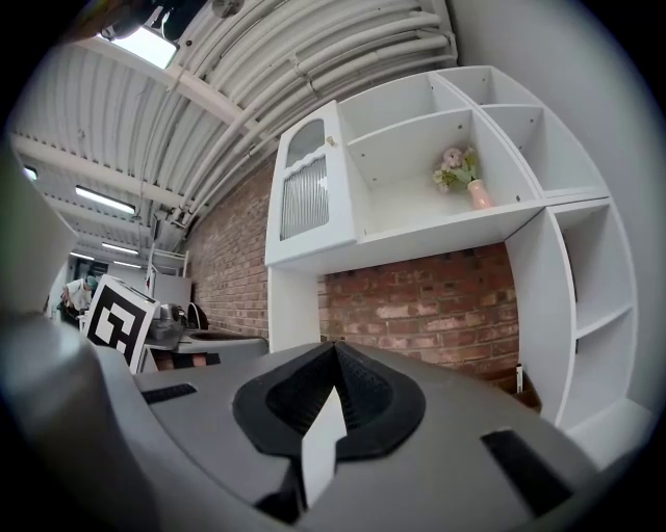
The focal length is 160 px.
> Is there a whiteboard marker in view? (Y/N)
N.
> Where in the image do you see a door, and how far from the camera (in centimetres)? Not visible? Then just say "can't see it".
<306, 192>, 44.2 centimeters
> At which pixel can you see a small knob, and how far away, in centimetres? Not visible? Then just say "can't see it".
<331, 140>, 40.2 centimeters
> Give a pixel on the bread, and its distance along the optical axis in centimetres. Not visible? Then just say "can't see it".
can't see it
